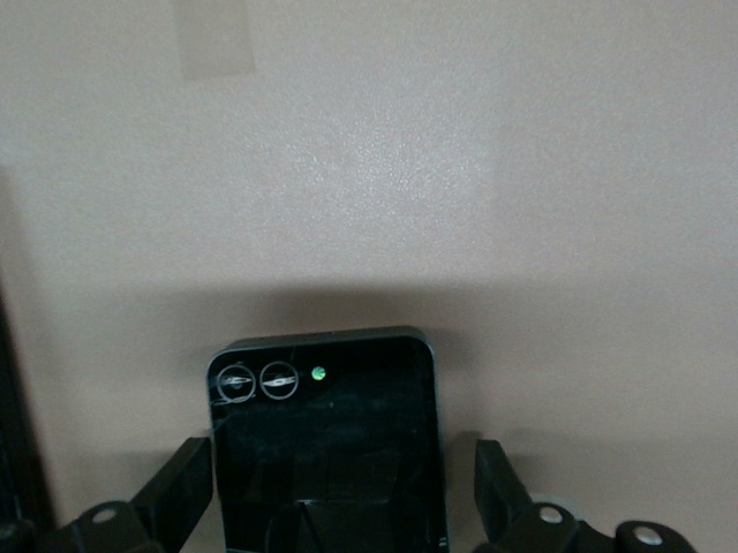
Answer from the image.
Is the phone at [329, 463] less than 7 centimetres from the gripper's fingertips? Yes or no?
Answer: yes
